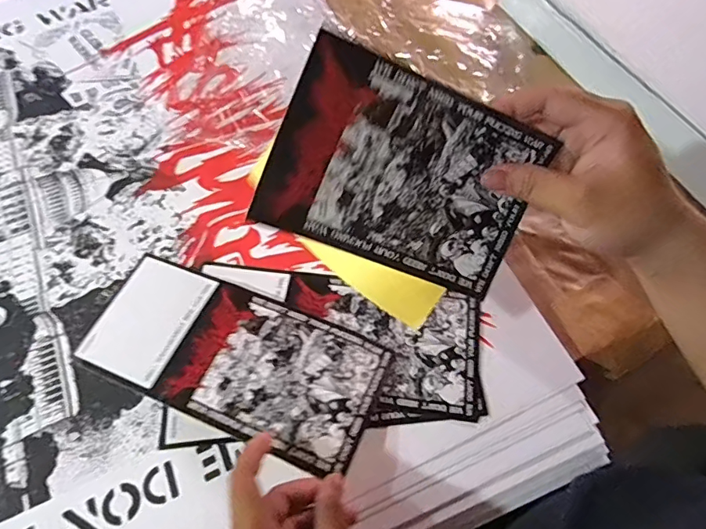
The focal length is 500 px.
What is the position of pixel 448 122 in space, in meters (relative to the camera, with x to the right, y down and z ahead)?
(0.050, -0.074, 0.259)

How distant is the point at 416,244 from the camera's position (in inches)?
11.32

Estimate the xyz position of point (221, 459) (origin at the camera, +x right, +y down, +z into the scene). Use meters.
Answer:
(-0.087, 0.129, 0.328)

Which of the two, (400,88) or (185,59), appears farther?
(185,59)

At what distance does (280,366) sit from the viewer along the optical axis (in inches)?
13.70

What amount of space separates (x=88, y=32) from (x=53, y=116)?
136 mm

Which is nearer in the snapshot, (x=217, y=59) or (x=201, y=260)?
(x=201, y=260)

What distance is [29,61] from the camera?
0.543m

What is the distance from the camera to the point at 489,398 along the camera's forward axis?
13.73 inches

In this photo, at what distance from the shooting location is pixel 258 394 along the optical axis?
33.8 cm

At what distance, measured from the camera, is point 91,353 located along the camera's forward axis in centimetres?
36.9

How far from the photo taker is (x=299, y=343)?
358 mm

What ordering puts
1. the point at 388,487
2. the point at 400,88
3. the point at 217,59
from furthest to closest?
the point at 217,59 → the point at 388,487 → the point at 400,88

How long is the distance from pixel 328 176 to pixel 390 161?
3.4cm

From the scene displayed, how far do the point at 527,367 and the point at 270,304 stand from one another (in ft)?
0.640

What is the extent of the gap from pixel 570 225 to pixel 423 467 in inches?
7.12

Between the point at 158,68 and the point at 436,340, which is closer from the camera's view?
the point at 436,340

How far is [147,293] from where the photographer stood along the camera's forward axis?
39.3 centimetres

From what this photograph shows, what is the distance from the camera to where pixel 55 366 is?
36.7 cm

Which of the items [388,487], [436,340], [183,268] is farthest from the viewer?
[183,268]

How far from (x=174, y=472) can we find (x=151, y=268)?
6.42 inches

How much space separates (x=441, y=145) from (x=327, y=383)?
0.175 m

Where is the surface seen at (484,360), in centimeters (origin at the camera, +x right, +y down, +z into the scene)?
(9.5, 7.0, 36.2)
